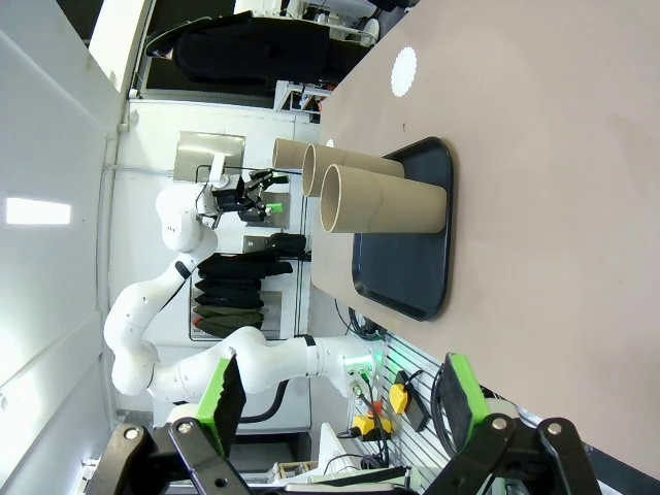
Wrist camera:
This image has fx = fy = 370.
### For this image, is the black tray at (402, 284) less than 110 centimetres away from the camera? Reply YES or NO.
YES.

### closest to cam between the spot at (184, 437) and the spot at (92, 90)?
The spot at (184, 437).

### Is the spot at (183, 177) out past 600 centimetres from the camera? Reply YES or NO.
NO.

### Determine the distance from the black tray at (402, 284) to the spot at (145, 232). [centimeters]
403 centimetres.

